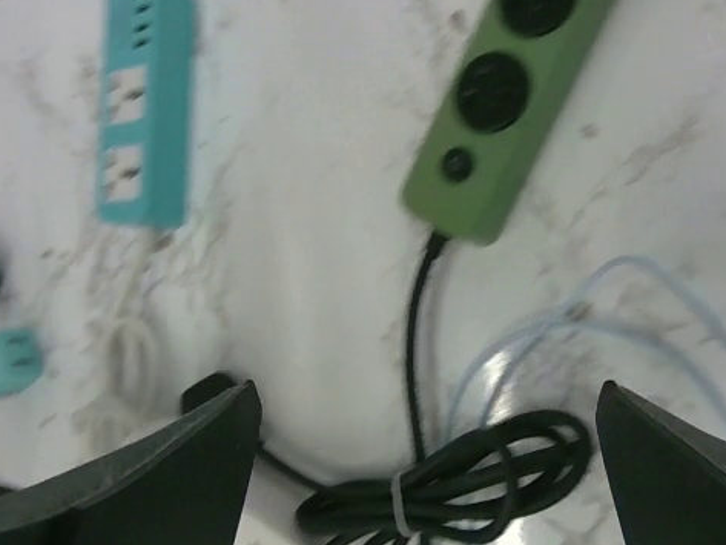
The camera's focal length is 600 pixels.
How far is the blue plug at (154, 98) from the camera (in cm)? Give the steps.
Real size ≈ 5.5 cm
Opposite edges: (102, 96), (189, 101)
Apparent size = √((189 - 102)² + (101 - 96)²) = 87 px
Distance from the camera = focal length · real size / apparent size = 600 · 5.5 / 87 = 37.9 cm
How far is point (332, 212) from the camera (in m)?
0.34
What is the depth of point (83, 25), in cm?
44.5
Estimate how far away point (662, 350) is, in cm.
26.3
